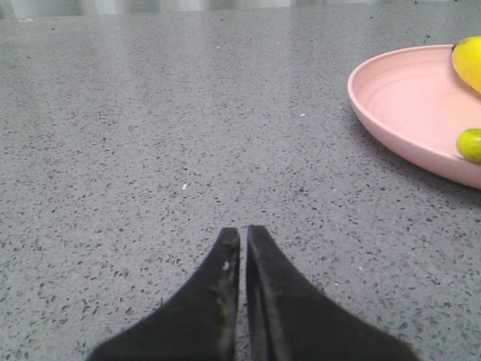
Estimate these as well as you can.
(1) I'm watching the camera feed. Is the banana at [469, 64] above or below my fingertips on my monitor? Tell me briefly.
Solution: In the photo, the banana at [469, 64] is above the fingertips.
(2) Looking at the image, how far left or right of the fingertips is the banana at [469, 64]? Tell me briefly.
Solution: Should be 0.179 m to the right.
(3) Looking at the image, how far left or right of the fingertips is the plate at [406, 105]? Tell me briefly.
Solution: Should be 0.130 m to the right.
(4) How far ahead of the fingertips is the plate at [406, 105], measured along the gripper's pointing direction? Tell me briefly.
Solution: 0.187 m forward.
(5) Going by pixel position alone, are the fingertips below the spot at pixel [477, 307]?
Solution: No.
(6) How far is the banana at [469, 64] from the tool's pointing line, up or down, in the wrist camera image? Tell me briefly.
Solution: Shift 0.044 m up to line up.
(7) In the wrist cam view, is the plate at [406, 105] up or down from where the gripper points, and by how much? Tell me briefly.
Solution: Looks like 0.014 m up.
